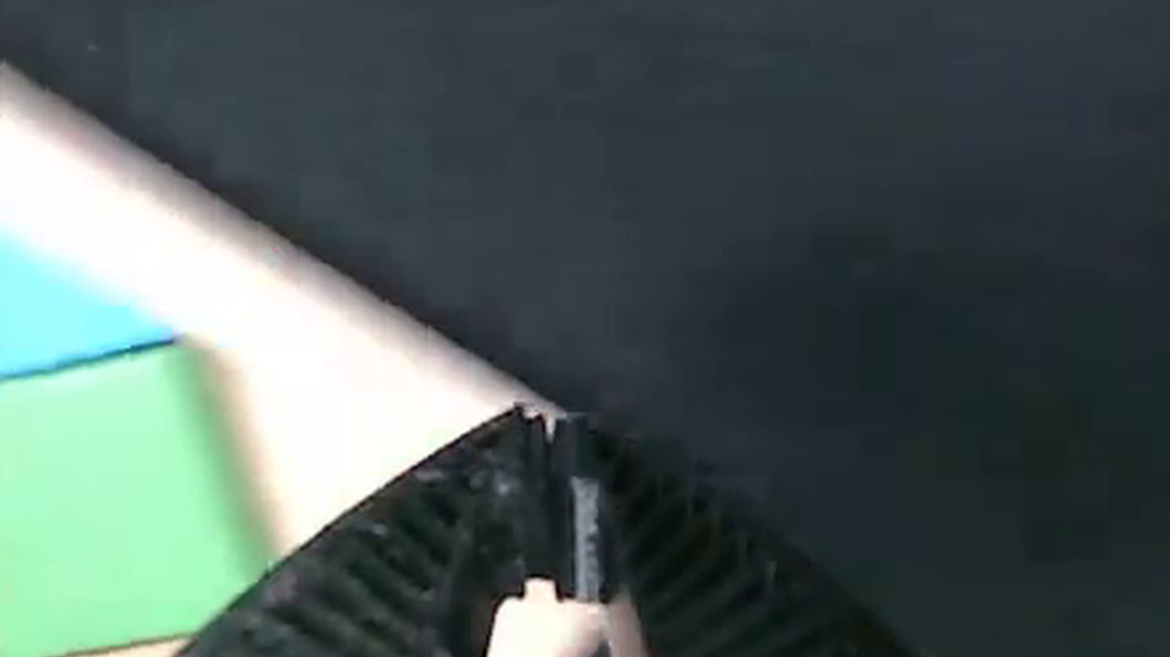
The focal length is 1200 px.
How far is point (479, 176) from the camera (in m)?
0.137
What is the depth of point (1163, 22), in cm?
13.1
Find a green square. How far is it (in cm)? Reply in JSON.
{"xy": [89, 490], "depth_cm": 14.4}
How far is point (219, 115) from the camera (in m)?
0.135
